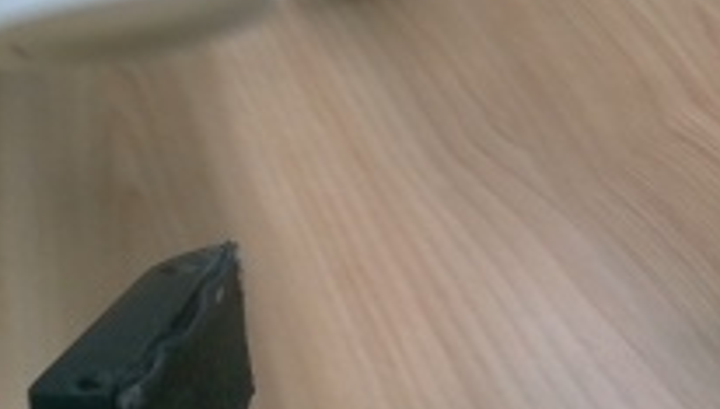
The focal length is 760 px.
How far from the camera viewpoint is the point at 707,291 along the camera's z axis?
0.206m

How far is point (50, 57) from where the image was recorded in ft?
0.465

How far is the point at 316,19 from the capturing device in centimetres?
33.4

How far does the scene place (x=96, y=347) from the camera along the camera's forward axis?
0.075 m

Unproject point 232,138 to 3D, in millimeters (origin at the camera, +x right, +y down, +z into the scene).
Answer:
(-46, -24, 292)

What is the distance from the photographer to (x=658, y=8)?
0.295 metres

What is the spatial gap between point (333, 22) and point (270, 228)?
112 millimetres

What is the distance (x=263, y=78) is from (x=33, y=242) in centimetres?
10.5

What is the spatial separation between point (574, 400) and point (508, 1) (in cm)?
18.3

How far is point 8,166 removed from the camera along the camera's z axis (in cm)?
30.8

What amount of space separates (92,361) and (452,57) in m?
0.245

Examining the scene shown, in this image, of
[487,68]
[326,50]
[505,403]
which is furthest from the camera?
[326,50]

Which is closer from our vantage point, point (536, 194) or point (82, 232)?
point (536, 194)

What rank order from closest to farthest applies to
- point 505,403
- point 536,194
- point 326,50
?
point 505,403, point 536,194, point 326,50

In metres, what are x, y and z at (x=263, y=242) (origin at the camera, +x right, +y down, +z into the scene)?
(-0.031, 0.013, 0.254)

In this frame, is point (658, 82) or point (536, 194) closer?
point (536, 194)

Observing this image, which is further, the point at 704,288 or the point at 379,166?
the point at 379,166

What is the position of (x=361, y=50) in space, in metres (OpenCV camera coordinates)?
(0.002, -0.062, 0.313)

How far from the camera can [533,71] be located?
0.932 feet

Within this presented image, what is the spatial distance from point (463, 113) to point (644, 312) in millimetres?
104

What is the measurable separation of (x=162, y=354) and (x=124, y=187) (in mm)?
223

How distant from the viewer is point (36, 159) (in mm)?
307

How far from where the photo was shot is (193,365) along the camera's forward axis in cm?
8.1
